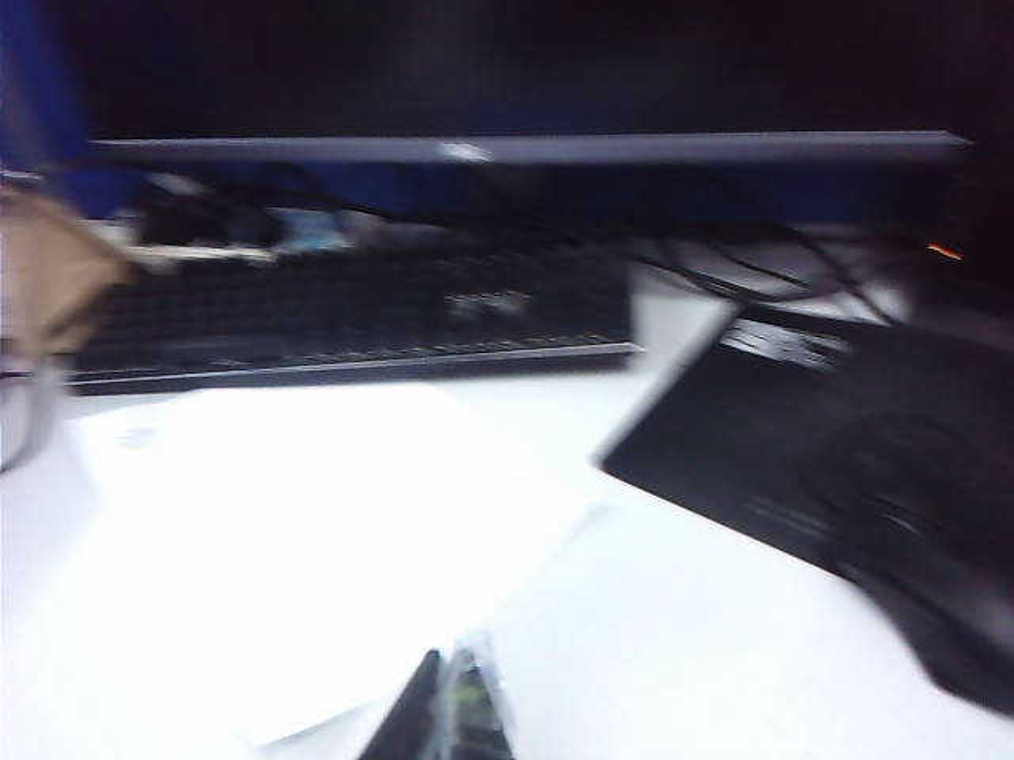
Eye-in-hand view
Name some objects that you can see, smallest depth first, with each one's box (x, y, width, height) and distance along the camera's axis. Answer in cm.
- black computer mouse: [800, 415, 214, 301], 36.0 cm
- white paper sheet: [48, 383, 537, 360], 41.0 cm
- black mouse pad: [602, 309, 412, 263], 45.3 cm
- computer monitor: [46, 0, 962, 163], 47.1 cm
- black keyboard: [70, 249, 567, 145], 54.1 cm
- brown cardboard object: [0, 188, 133, 170], 57.9 cm
- black cable: [681, 165, 217, 160], 58.3 cm
- black cable: [632, 241, 209, 63], 58.4 cm
- black cable: [640, 260, 87, 39], 61.2 cm
- black cable: [255, 162, 82, 38], 66.8 cm

